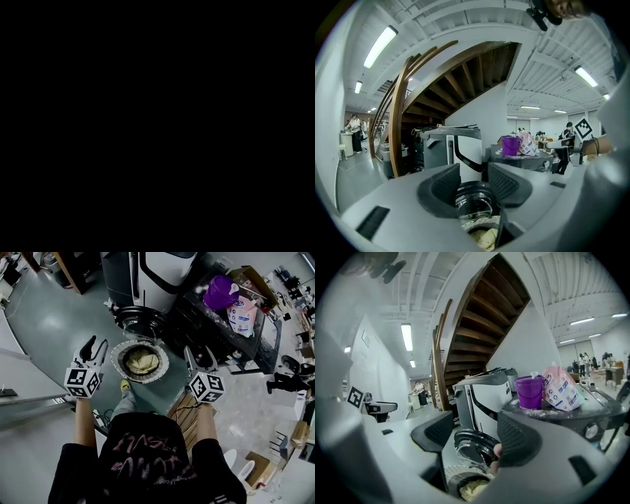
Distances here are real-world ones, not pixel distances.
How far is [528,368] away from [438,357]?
190.0 cm

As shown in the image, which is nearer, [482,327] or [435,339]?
[482,327]

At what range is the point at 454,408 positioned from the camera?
69.42 inches

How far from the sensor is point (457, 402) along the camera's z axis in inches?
37.14

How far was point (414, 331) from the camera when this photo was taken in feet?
4.73

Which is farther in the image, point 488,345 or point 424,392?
point 424,392

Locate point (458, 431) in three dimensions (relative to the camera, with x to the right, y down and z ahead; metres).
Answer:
(-0.138, 0.443, 0.517)

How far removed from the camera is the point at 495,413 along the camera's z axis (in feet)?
2.10

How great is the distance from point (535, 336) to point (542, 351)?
1.058ft

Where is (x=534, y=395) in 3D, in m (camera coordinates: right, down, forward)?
(0.302, 0.094, 0.316)

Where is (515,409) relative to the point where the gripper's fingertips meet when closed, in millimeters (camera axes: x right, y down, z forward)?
(237, 134, 274)

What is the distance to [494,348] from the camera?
1.80m

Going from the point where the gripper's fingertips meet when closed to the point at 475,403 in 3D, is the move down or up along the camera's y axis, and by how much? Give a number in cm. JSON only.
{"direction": "down", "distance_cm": 21.5}

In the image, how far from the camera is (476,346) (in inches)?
59.26

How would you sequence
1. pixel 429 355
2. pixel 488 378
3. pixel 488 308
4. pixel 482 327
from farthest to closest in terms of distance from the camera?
pixel 429 355
pixel 482 327
pixel 488 308
pixel 488 378

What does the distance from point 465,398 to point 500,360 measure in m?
1.38

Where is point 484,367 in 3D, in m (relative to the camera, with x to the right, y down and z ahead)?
(0.272, -0.286, 2.168)

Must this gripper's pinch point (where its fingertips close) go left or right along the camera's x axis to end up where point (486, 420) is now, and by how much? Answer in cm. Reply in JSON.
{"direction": "right", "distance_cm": 11.7}

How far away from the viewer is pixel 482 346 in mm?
1609

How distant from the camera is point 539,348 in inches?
44.77

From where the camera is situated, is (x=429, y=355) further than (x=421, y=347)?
Yes

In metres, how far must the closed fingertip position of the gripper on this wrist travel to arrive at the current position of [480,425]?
0.76

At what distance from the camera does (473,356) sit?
1.71m

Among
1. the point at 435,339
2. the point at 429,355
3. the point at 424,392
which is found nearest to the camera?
the point at 435,339

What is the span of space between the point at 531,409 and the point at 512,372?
3.361 ft

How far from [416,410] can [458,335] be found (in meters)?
3.89

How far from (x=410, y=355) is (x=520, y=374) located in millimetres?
4072
